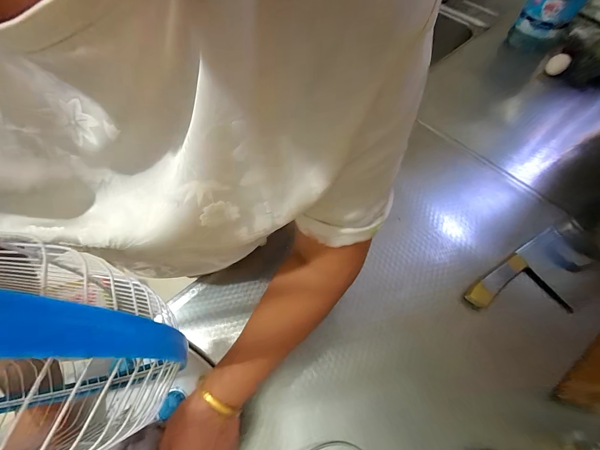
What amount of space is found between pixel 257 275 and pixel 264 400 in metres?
0.211

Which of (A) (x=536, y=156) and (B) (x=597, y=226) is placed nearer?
(B) (x=597, y=226)

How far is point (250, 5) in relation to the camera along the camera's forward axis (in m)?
0.119

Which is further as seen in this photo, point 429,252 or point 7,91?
point 429,252

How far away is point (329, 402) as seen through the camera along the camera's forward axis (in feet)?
1.305

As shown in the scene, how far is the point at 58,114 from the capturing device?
0.146m

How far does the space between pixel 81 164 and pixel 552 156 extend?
114.5 centimetres

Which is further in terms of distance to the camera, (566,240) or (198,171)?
(566,240)

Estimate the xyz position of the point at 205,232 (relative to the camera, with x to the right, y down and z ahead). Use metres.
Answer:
(-0.063, 0.005, 0.183)

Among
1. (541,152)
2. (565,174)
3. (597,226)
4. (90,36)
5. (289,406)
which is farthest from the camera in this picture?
(541,152)

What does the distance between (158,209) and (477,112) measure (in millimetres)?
1035

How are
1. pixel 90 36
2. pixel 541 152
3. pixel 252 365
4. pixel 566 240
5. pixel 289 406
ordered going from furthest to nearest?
pixel 541 152, pixel 566 240, pixel 289 406, pixel 252 365, pixel 90 36

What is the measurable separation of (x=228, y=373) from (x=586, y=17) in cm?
111.4

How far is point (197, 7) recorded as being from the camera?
0.383 ft

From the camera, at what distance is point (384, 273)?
1.986 ft

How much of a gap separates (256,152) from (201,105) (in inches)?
1.36

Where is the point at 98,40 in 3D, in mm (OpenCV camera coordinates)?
(-82, -75, 112)

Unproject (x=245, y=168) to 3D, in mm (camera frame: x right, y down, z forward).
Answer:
(-30, -31, 155)

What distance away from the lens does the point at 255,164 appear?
155 mm

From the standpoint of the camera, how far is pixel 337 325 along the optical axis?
0.439m

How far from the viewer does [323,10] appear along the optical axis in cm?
12.3

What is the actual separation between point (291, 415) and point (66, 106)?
0.427 meters

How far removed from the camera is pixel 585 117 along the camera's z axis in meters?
0.789
